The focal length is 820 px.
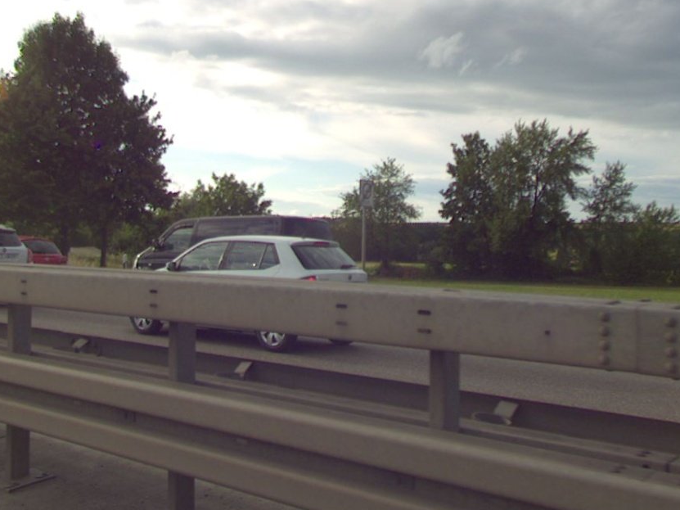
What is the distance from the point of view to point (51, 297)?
20399mm

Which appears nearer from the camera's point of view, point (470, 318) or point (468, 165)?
point (470, 318)

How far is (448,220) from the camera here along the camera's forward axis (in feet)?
264

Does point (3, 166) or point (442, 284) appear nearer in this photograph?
point (442, 284)

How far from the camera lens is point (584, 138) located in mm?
75483

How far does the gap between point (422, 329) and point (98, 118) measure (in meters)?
26.8

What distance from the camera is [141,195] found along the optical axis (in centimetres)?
3558

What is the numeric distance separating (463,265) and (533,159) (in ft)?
38.8

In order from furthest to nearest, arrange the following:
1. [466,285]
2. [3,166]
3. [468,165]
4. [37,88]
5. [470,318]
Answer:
[468,165]
[37,88]
[3,166]
[470,318]
[466,285]

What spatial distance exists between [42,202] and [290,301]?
27.5 metres

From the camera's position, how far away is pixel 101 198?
39.6 m

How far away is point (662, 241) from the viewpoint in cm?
7436

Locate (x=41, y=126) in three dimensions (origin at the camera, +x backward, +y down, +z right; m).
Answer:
(-34.60, -5.47, -13.15)

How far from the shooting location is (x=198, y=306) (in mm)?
11036

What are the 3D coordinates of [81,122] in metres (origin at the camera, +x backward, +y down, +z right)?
(-39.38, -6.40, -12.89)

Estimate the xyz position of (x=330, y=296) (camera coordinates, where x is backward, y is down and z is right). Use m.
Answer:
(-10.35, 0.50, -0.13)

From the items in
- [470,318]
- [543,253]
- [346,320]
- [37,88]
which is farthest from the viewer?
[543,253]

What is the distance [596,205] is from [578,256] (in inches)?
188

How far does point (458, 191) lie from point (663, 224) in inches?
709

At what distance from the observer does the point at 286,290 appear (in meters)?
10.3

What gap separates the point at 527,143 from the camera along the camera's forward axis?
77.3m

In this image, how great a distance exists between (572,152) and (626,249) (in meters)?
9.51
